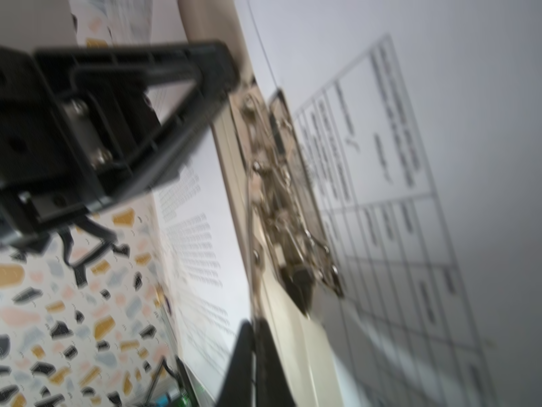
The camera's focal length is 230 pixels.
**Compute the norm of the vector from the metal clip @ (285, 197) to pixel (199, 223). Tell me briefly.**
About 4.0 inches, straight-line.

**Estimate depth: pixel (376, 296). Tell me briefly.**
2.7 inches from the camera.

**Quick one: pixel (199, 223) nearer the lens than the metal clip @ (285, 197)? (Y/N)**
N.

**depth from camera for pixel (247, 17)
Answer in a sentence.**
I'd say 3.5 inches.

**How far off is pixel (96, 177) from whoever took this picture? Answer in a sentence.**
The camera is 3.7 inches from pixel (96, 177).

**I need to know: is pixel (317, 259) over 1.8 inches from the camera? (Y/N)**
Y.

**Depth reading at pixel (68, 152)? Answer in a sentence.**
The camera is 3.7 inches from pixel (68, 152).

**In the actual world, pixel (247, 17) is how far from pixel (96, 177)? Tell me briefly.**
Somewhere around 3.5 inches.

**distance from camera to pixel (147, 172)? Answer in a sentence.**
It's 3.9 inches away.

